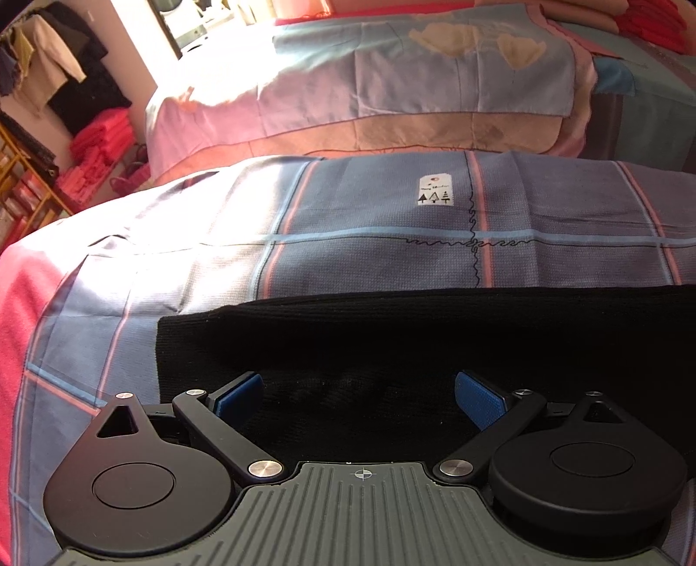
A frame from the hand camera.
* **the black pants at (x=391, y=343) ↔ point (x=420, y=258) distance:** 6.8 cm
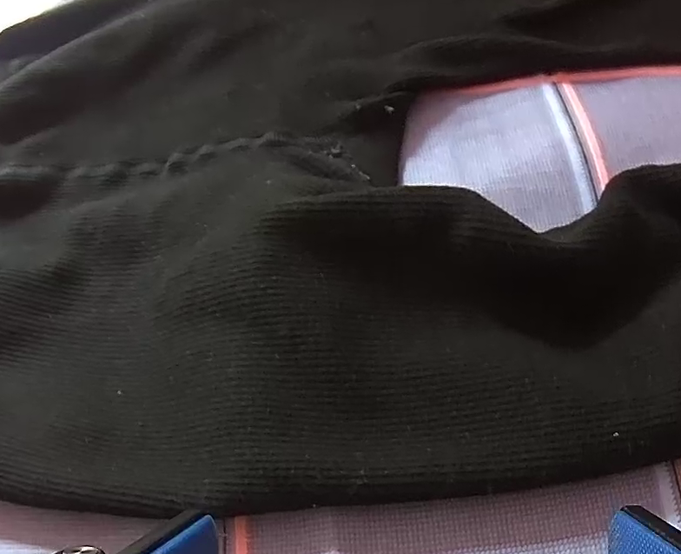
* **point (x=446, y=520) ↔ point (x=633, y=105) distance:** 20.6 cm
